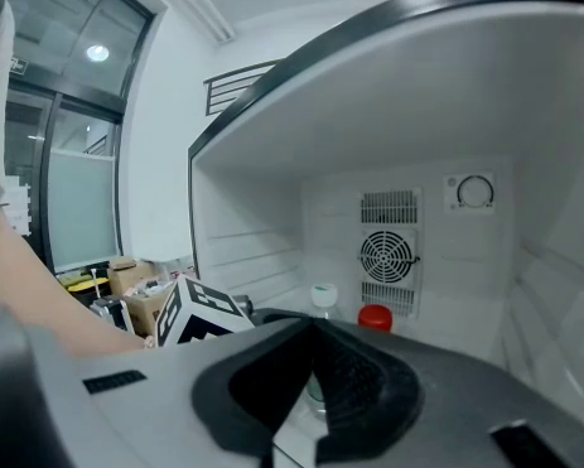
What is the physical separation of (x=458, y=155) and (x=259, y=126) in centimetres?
23.0

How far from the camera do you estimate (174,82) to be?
7.390 ft

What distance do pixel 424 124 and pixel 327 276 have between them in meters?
0.300

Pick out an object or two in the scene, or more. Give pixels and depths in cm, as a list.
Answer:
- white cap [323, 294]: 21.6 cm
- red cap [373, 318]: 16.0 cm

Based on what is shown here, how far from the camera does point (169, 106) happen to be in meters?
2.283

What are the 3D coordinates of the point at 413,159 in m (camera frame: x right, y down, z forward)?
(0.154, -0.096, 0.204)

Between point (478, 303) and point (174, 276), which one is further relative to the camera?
point (174, 276)

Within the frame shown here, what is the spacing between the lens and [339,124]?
13.5 cm

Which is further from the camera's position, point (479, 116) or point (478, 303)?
point (478, 303)

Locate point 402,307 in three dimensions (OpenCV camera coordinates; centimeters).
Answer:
(17.0, 11.7, 25.7)

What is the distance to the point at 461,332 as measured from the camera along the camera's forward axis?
19.1cm

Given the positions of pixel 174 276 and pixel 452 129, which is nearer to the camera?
pixel 452 129

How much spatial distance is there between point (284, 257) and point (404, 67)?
13.09 inches

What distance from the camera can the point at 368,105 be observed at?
0.104 meters

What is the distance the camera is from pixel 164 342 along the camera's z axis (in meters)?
0.129

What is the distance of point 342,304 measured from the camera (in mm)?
342

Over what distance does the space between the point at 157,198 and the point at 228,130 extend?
9.296 feet

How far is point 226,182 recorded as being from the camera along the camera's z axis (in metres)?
0.274
